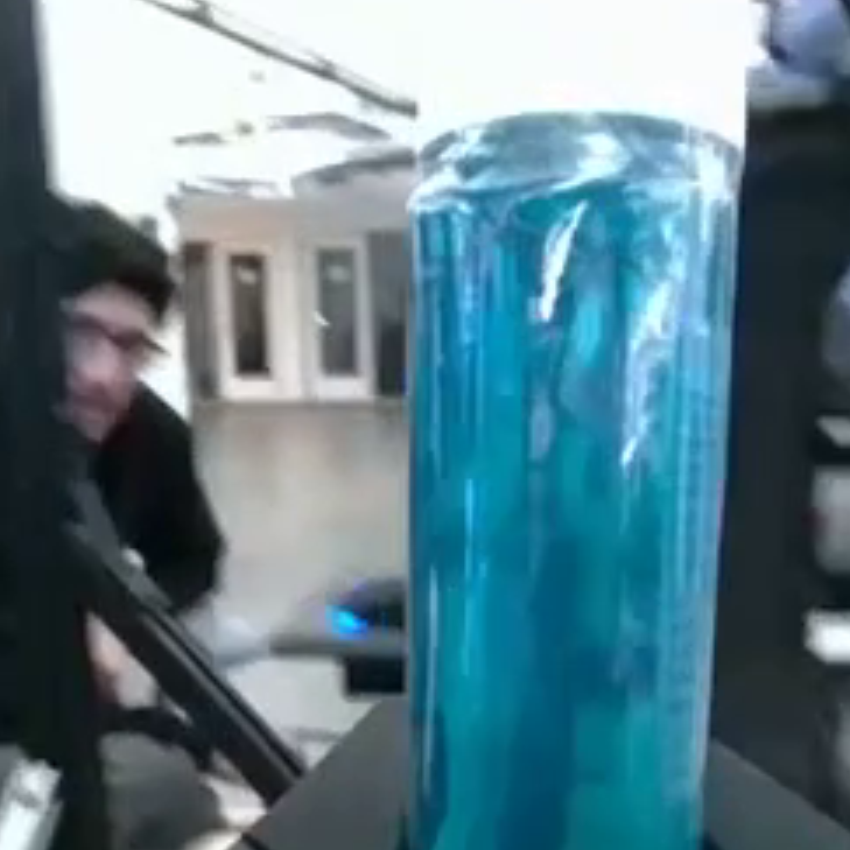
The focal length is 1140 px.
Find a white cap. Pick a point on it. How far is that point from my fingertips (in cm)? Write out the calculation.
Where the fingertips would meet: at (519, 747), depth ≈ 10.9 cm
White cap: at (585, 19), depth ≈ 7.0 cm
Ahead = object depth − fingertip depth = 7.0 − 10.9 = -3.9 cm
Right of the fingertips ≈ 0.0 cm
Down from the fingertips ≈ -5.2 cm
Straight-line distance = √(ahead² + right² + down²) = √((-3.9)² + 0.0² + (-5.2)²) = 6.5 cm
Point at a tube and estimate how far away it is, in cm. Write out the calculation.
Location: (585, 131)
Edge pixels: (414, 542), (715, 554)
Apparent span = √((715 − 414)² + (554 − 542)²) = 301 px
True span ≈ 1.9 cm
Depth = focal length × true span / apparent span = 1140 × 1.9 / 301 = 7.2 cm
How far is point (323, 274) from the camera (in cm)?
456.6
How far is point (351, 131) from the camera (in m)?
4.36
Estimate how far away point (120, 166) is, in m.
4.12
